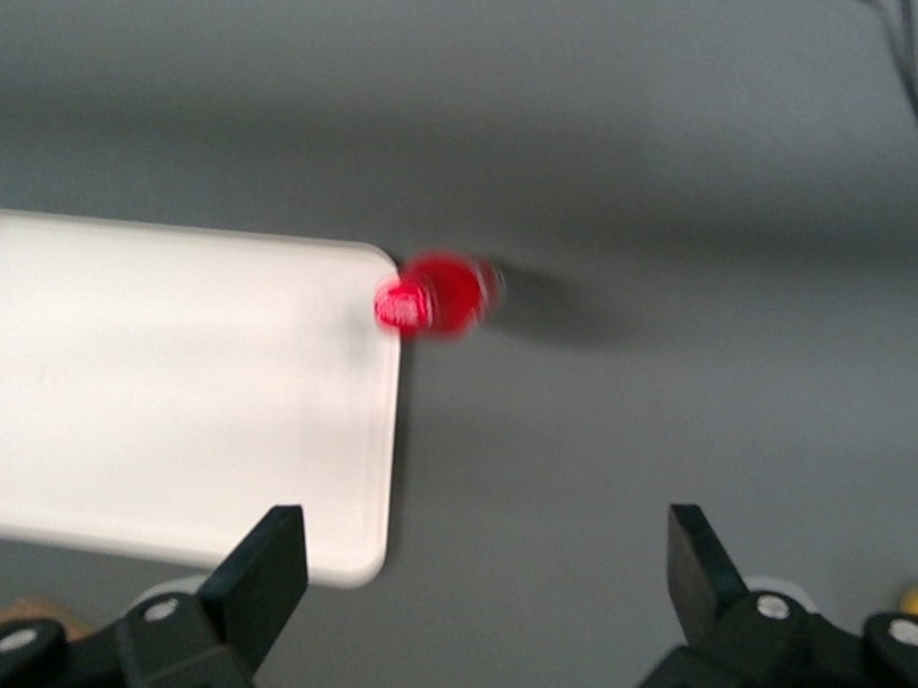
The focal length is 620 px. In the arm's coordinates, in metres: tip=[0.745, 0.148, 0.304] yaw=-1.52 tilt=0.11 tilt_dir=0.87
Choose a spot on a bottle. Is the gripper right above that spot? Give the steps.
Bottle: pixel (444, 289)
Where the gripper would land: (540, 352)
Error right in the image ≈ -0.042 m
Error up in the image ≈ 0.053 m
Image right, in the arm's axes = (cos(yaw), sin(yaw)) = (cos(-1.52), sin(-1.52)) = (0.051, -0.999)
Image up, in the arm's axes = (-sin(yaw), cos(yaw)) = (0.999, 0.051)
Move = error right × image right + error up × image up = -0.042 × (0.051, -0.999) + 0.053 × (0.999, 0.051) = (0.051, 0.045) m
New position = tip + move = (0.745, 0.148) + (0.051, 0.045) = (0.796, 0.193) m
Distance to move = √(0.051² + 0.045²) = 0.068 m
Lined up (within 0.02 m)? 0.068 ≥ 0.02, so no
